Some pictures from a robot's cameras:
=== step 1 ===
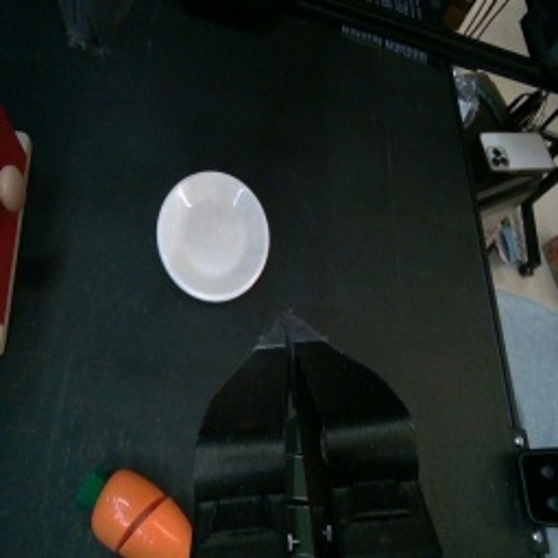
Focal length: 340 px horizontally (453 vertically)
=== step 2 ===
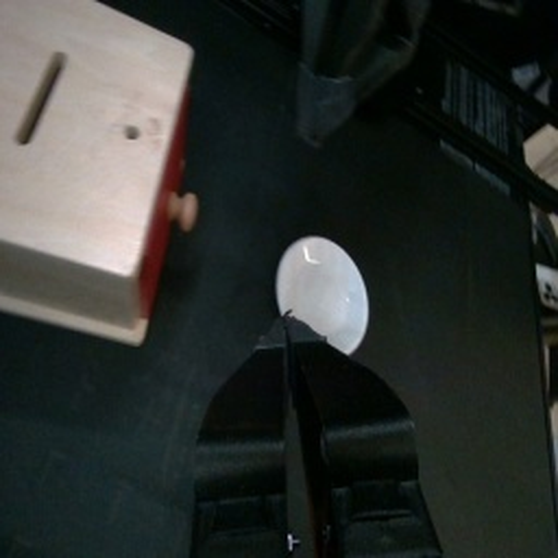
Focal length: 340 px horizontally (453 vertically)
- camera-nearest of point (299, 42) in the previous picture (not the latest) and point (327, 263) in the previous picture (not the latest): point (327, 263) in the previous picture (not the latest)
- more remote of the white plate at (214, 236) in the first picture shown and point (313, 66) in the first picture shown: point (313, 66) in the first picture shown
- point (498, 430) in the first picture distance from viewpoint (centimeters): 35.1
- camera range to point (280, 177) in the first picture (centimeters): 37.8
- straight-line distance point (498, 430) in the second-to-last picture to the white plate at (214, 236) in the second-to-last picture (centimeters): 32.6
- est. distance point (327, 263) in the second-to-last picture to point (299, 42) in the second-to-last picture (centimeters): 23.6
